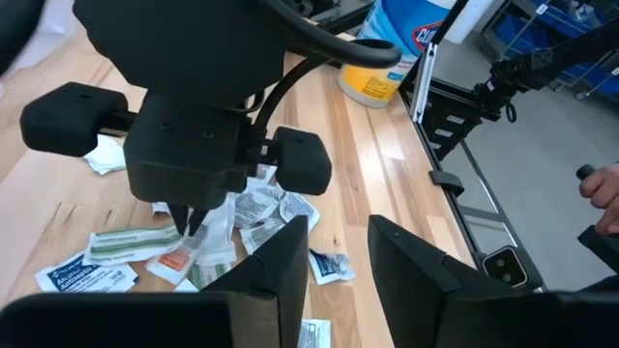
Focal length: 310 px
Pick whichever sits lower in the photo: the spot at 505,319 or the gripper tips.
the spot at 505,319

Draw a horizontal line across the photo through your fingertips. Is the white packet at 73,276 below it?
yes

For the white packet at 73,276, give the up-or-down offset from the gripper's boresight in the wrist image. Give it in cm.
9.0 centimeters down

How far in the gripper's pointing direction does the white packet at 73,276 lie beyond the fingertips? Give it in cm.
8.9 centimeters

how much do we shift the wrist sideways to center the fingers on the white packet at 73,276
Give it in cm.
18.3 centimeters to the left

